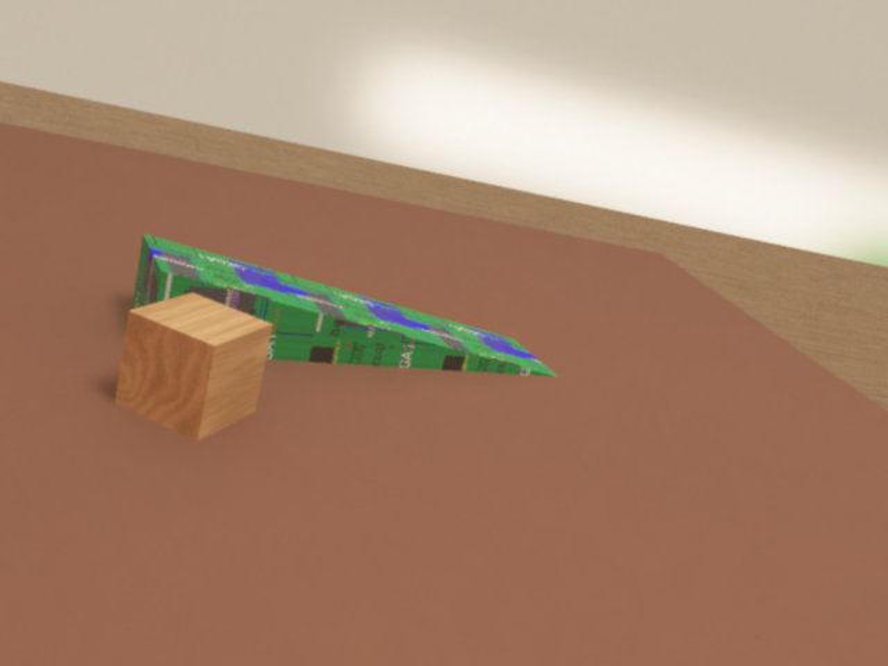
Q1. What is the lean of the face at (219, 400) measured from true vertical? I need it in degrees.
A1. 0

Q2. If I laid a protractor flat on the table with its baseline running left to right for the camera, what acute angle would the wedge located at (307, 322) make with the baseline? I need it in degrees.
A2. 25

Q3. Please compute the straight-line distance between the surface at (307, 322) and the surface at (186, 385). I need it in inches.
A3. 3.4

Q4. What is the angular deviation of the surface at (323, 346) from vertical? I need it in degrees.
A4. 0

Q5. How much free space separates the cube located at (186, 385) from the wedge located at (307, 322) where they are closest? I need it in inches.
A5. 0.9

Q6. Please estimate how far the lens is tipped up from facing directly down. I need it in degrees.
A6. 72

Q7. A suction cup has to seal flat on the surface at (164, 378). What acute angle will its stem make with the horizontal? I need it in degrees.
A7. 0

